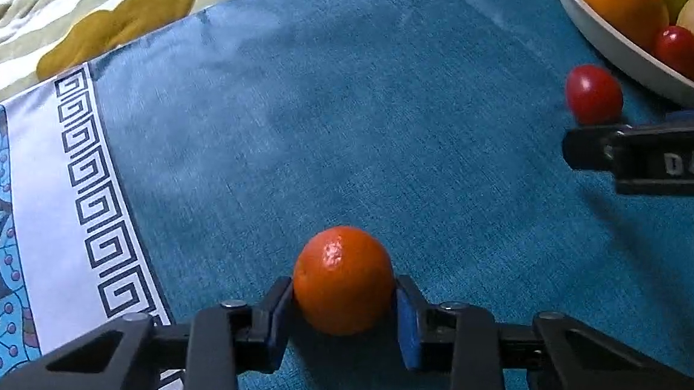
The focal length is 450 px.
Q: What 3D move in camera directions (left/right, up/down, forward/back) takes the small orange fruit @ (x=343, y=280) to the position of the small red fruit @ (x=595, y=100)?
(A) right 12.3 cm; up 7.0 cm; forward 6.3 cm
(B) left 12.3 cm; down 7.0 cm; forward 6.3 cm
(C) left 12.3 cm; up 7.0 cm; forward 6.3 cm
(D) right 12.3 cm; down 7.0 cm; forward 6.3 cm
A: (A)
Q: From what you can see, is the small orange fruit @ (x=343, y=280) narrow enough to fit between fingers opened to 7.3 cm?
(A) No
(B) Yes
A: (B)
